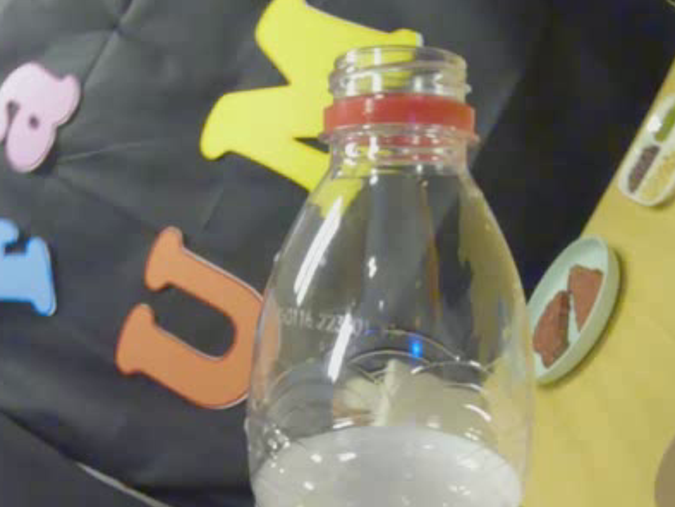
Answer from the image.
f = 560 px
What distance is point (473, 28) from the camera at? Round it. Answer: I'd estimate 81 cm.
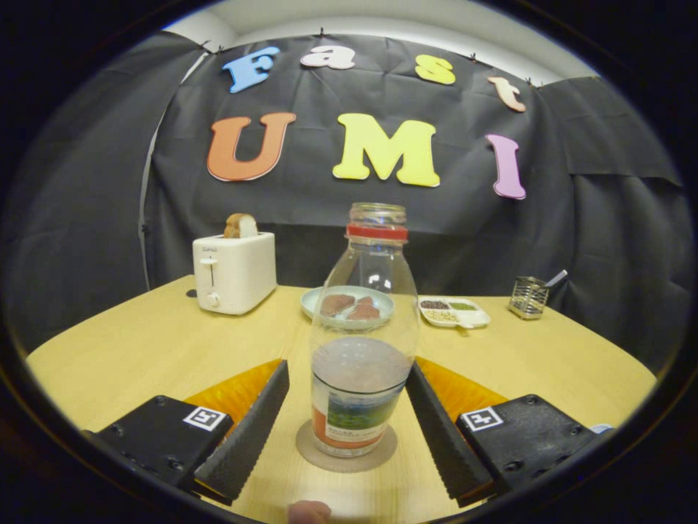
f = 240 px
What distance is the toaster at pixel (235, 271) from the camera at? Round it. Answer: I'd estimate 40 cm.
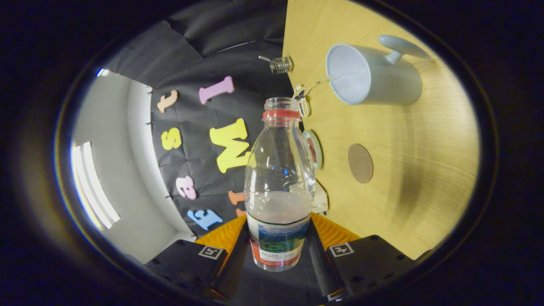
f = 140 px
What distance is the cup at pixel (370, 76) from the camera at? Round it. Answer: I'd estimate 7 cm.
